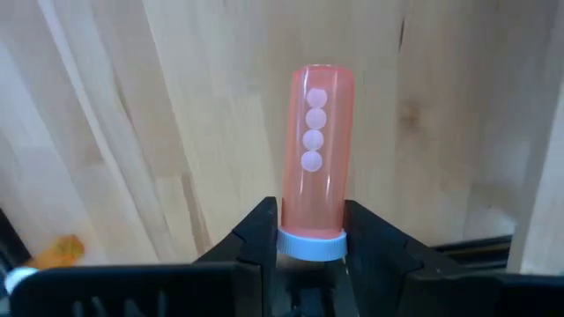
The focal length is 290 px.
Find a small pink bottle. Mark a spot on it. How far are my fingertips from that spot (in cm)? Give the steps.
Where the fingertips would meet: pixel (311, 210), depth ≈ 11.0 cm
Small pink bottle: pixel (312, 236), depth ≈ 9.1 cm
Ahead = object depth - fingertip depth = 9.1 - 11.0 = -1.9 cm
Right of the fingertips ≈ -0.1 cm
Down from the fingertips ≈ 0.5 cm
Total distance = √(ahead² + right² + down²) = √((-1.9)² + (-0.1)² + 0.5²) = 2.0 cm
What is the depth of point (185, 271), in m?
0.035
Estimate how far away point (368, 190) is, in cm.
34.1
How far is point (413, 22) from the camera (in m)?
0.266
